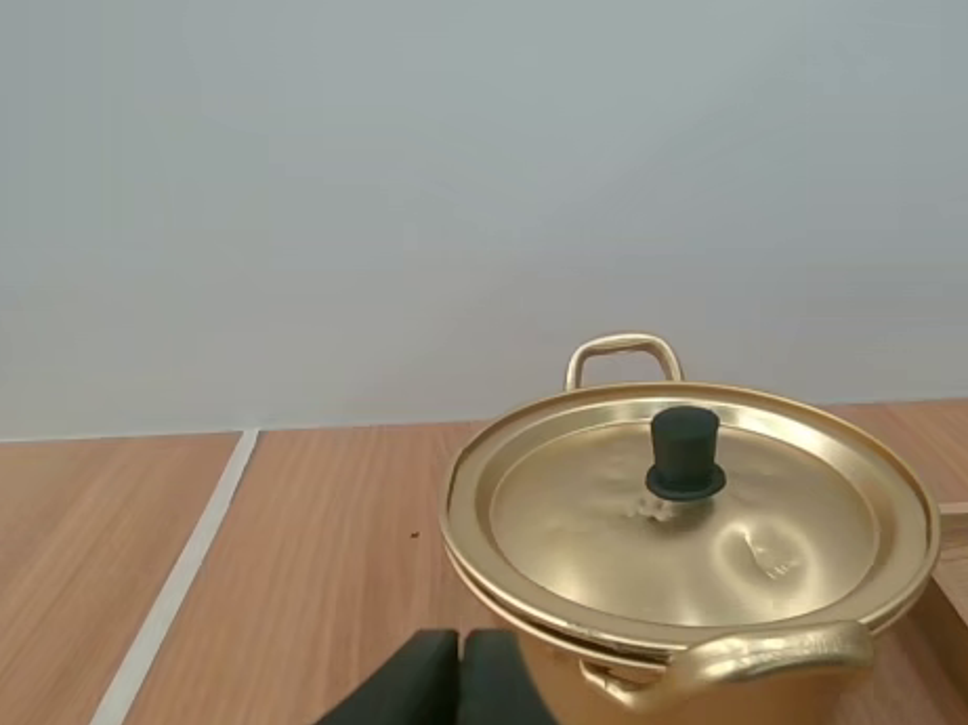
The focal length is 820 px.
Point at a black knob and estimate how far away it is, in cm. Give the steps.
Pixel: (685, 431)
Edges: (686, 406), (686, 499)
Size in pixels = 499 - 406 = 93 px
True size ≈ 3.1 cm
Depth = focal length · true size / size in pixels = 820 · 3.1 / 93 = 27.3 cm
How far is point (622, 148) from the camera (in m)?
0.415
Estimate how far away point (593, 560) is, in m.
0.254
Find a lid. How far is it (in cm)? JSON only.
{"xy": [656, 518], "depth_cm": 26.7}
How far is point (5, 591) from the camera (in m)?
0.358
